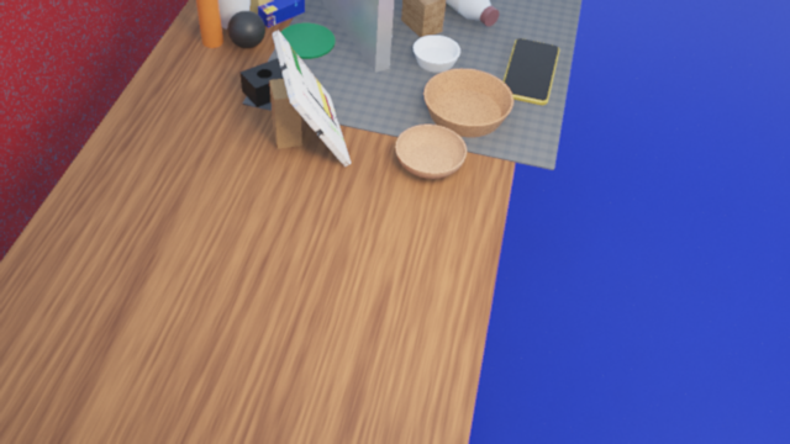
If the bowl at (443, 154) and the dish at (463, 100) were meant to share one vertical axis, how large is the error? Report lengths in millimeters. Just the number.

124

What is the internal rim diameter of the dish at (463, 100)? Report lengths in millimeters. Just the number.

121

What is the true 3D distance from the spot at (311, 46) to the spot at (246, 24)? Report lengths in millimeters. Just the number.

105

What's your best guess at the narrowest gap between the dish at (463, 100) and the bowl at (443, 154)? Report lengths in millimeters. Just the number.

15

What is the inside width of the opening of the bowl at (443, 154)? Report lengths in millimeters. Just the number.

90

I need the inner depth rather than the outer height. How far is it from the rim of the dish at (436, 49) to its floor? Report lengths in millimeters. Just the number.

17

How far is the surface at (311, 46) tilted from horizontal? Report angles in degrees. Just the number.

0

